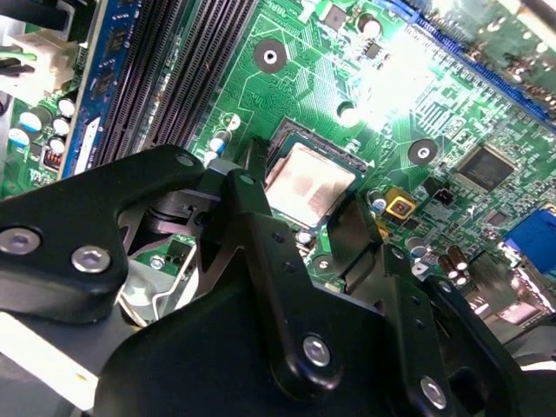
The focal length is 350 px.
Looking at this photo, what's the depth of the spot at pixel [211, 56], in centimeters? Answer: roughly 12.3 centimetres
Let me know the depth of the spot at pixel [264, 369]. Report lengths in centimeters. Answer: roughly 6.3 centimetres
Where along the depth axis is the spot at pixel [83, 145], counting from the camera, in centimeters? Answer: roughly 12.0 centimetres
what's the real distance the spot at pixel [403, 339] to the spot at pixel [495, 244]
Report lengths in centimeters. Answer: roughly 12.5 centimetres
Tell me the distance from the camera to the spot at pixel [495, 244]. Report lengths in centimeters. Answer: roughly 17.3 centimetres
